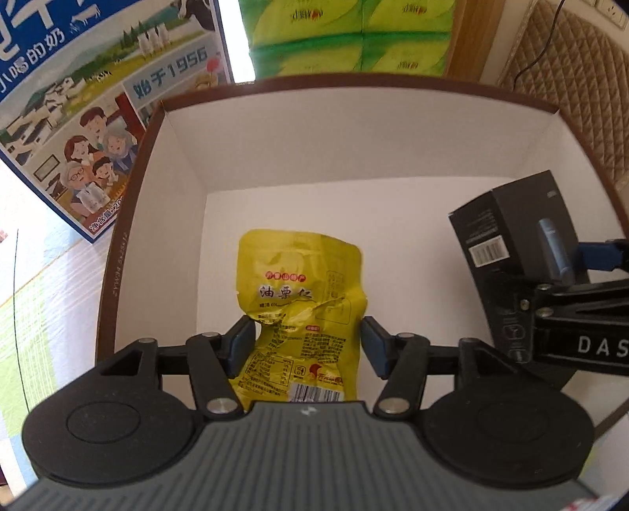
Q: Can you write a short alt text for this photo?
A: A black two-jawed gripper reaches toward a yellow snack pouch inside a white-lined box with a brown rim.
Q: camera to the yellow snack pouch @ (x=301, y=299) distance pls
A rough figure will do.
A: 14 cm
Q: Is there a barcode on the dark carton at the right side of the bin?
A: Yes, on a white label.
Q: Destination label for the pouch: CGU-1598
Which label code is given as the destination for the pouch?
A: CGU-1598
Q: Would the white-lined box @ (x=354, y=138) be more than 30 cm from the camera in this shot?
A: No
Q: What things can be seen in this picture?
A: A yellow pouch and a dark carton in a white-lined box, a black gripper, green packs, a colourful illustrated package and a quilted brown surface.
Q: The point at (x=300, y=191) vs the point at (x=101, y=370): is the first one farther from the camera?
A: Yes
